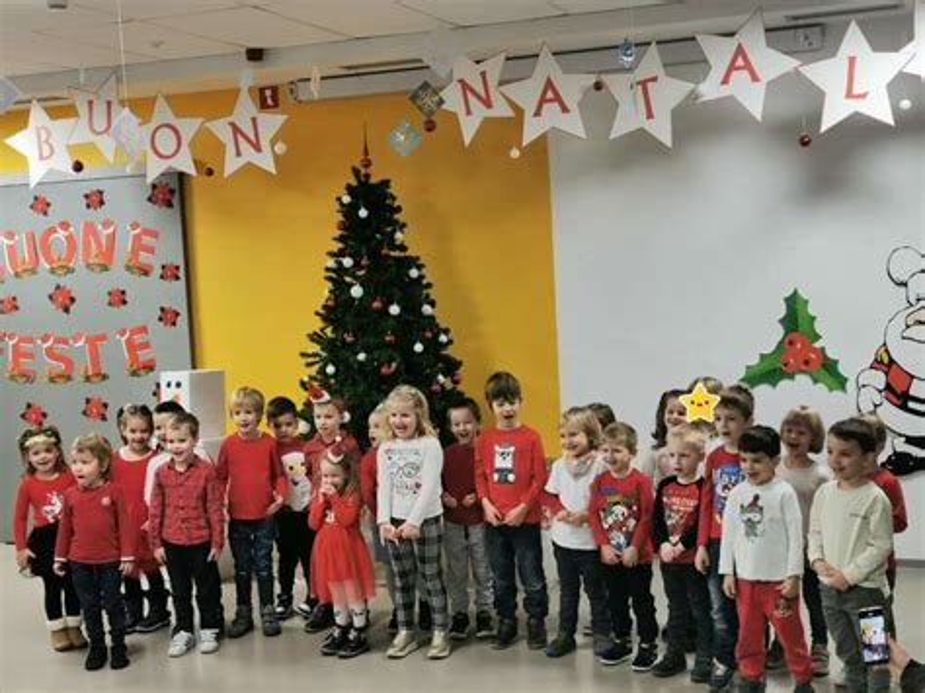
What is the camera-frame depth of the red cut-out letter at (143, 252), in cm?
778.5
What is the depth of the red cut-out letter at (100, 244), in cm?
786.7
